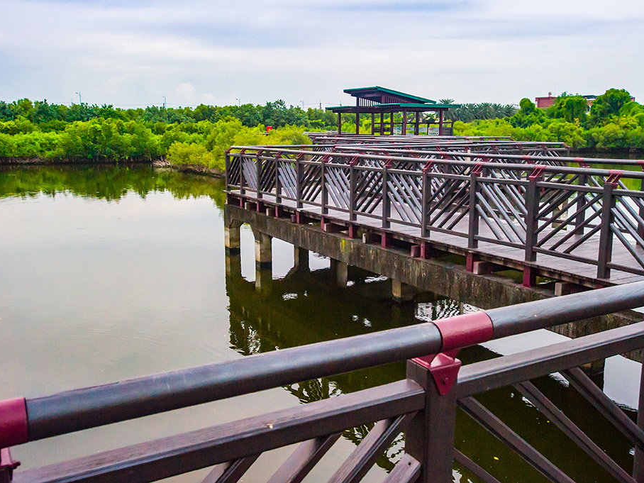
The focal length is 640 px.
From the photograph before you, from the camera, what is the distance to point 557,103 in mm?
74023

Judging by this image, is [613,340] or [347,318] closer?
[613,340]

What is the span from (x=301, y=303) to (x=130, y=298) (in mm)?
3304

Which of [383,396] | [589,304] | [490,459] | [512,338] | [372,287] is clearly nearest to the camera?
[383,396]

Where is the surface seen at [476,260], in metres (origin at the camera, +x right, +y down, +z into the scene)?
(1.80, 0.22, 7.47)

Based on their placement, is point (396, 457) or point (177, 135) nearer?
point (396, 457)

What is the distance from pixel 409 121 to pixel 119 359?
104 feet

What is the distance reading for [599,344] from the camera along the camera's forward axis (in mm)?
2010

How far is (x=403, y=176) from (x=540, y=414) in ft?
11.6

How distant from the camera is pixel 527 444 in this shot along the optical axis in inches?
76.0

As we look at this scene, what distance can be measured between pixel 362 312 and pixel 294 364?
9849mm

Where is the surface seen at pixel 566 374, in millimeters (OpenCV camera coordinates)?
(762, 416, 1990)

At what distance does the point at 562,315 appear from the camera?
1.86 meters

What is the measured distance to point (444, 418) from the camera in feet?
5.52

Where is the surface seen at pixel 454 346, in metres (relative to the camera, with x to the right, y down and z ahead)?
(0.33, 0.26, 1.59)

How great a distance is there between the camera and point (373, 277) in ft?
44.2

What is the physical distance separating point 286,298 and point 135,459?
11017 millimetres

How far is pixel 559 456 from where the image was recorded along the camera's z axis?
21.4 feet

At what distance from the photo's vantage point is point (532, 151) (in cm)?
1552

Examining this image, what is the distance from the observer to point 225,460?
142cm

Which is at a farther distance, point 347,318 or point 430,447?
point 347,318

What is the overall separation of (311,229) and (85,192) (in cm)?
2286

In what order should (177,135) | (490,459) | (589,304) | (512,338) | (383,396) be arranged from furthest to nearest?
1. (177,135)
2. (512,338)
3. (490,459)
4. (589,304)
5. (383,396)
